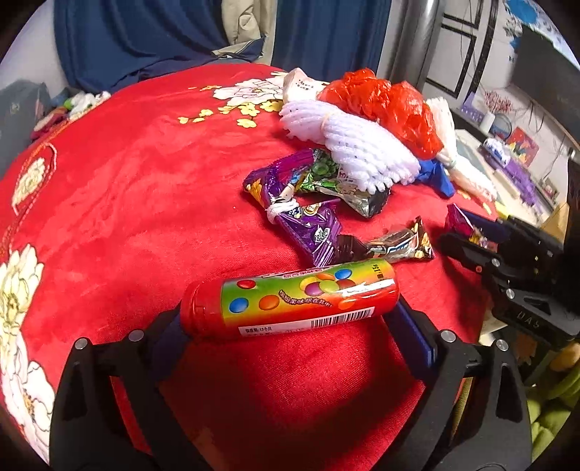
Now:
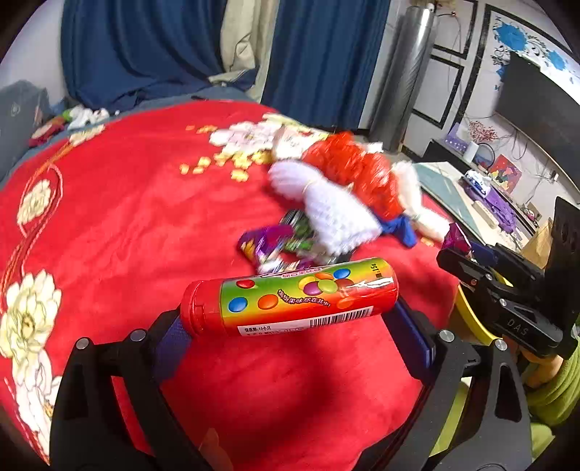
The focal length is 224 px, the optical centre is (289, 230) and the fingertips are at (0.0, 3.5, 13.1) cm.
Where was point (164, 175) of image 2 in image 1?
[159, 127]
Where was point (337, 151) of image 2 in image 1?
[358, 85]
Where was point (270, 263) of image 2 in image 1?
[283, 203]
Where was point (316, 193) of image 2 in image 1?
[337, 124]
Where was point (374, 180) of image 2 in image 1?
[407, 108]
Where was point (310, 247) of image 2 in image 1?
[335, 186]
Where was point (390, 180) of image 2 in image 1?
[424, 112]
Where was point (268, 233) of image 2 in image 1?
[280, 168]
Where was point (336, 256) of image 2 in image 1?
[370, 194]
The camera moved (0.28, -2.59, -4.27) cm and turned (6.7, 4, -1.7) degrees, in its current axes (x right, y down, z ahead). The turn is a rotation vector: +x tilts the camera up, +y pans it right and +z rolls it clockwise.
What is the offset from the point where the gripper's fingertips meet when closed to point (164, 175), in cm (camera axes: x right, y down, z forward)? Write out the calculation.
In image 1: (159, 127)
Lens distortion: too large to triangulate
Estimated depth ≈ 23.6 cm
Right of the camera ≈ -15.3 cm
Down from the camera ≈ -6.7 cm
From the fingertips = (right, down, depth) - fingertips = (-15.3, -6.7, 23.6) - (0.0, 3.5, 13.1) = (-15.3, -10.2, 10.5) cm
Between the fingers? no
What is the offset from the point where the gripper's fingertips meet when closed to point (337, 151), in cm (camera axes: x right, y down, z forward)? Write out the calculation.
In image 1: (358, 85)
Lens distortion: too large to triangulate
Estimated depth ≈ 22.7 cm
Right of the camera ≈ 5.1 cm
Down from the camera ≈ -8.5 cm
From the fingertips = (right, down, depth) - fingertips = (5.1, -8.5, 22.7) - (0.0, 3.5, 13.1) = (5.1, -12.0, 9.6) cm
Between the fingers? no
